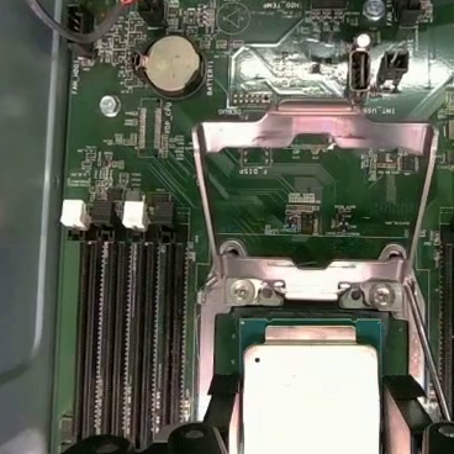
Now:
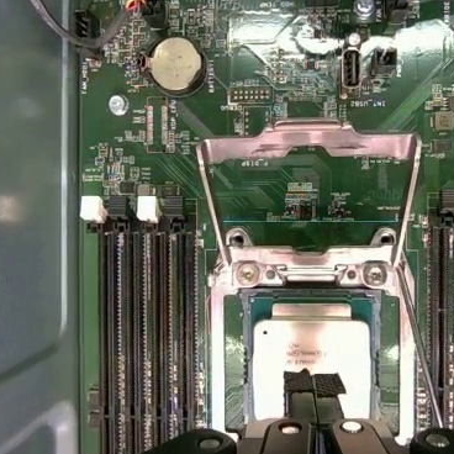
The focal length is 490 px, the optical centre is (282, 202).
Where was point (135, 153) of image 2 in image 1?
[125, 157]
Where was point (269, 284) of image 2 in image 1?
[265, 303]
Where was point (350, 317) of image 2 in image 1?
[356, 341]
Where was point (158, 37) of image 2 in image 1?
[155, 36]
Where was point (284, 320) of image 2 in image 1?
[279, 345]
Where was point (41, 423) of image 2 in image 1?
[5, 453]
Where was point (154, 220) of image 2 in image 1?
[142, 228]
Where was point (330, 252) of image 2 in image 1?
[333, 266]
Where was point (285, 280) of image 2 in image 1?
[283, 299]
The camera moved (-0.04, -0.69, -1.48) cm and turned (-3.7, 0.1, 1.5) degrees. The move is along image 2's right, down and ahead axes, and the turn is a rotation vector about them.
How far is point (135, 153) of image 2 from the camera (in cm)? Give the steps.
Match in image 1: (125, 157)
Lens distortion: small
Without the rotation = (125, 157) rotated by (3.7, -0.1, -1.5) degrees = (121, 129)
Shift in y = 129 - 153 = -24 px
Pixels from centre = 129 - 202 = -73 px
Depth = (focal length × move down - pixels from centre × move ahead) / shift = (490 × (-0.69) - (-73) × (-1.48)) / (-24) = (-338.1 - 108.04) / (-24) = -446.14 / (-24) = 18.6 cm
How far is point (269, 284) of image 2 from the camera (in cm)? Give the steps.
Match in image 1: (265, 303)
Lens distortion: small
Without the rotation = (265, 303) rotated by (3.7, -0.1, -1.5) degrees = (267, 271)
Shift in y = 271 - 284 = -13 px
Pixels from centre = 271 - 202 = 69 px
Depth = (focal length × move down - pixels from centre × move ahead) / shift = (490 × (-0.69) - 69 × (-1.48)) / (-13) = (-338.1 - (-102.12)) / (-13) = -235.98 / (-13) = 18.2 cm
